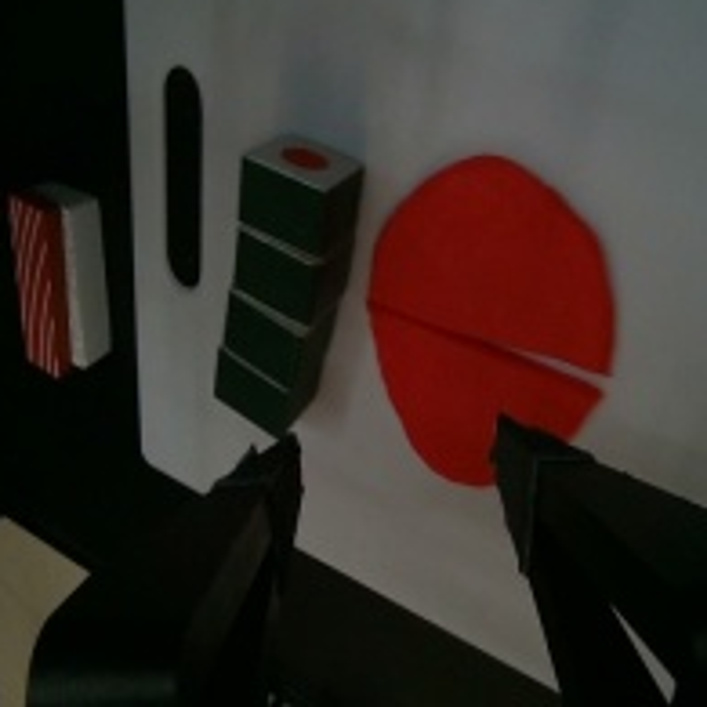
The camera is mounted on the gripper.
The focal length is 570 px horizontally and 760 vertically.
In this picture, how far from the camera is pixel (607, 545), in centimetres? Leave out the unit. 8.7
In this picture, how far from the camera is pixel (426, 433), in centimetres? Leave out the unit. 25.1
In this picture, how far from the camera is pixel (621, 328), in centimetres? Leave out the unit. 20.3
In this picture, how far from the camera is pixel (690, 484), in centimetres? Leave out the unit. 20.7
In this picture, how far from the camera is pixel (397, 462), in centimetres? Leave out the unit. 26.3
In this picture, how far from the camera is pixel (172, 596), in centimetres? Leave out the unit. 7.9
